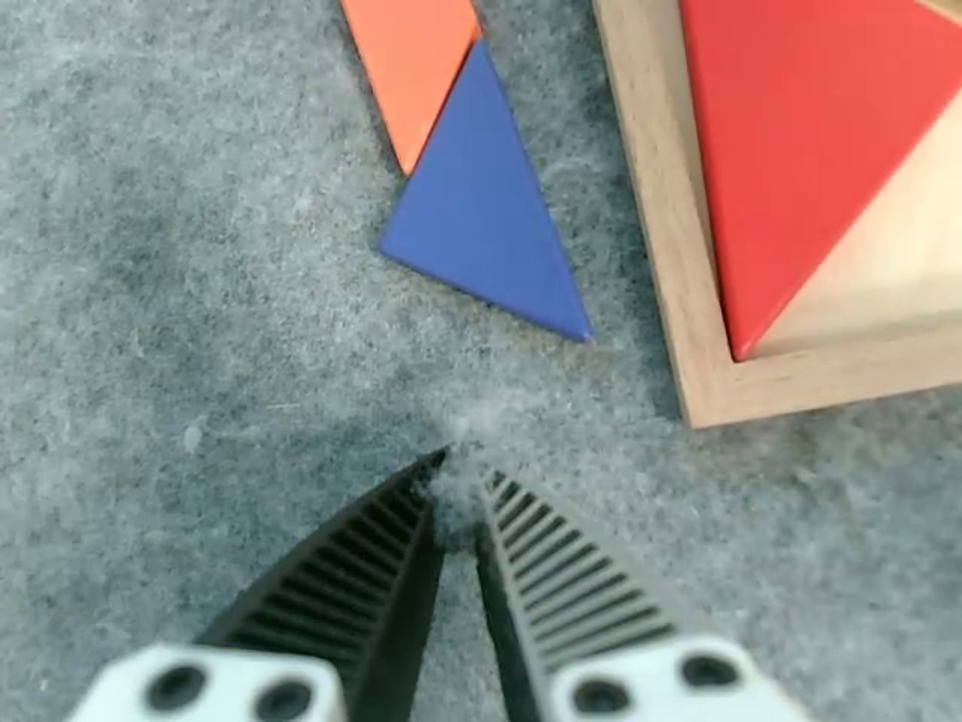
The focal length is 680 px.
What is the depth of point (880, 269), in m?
0.128
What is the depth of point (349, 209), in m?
0.153
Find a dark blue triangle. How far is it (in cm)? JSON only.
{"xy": [489, 209], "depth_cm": 13.3}
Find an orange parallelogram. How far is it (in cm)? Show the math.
Location: (409, 62)
Endpoints: (371, 88), (466, 55)
Size in pixels = √((466 − 371)² + (88 − 55)²) = 101 px
Real size ≈ 2.1 cm
Distance = focal length × real size / size in pixels = 680 × 2.1 / 101 = 14.1 cm
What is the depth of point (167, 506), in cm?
15.4
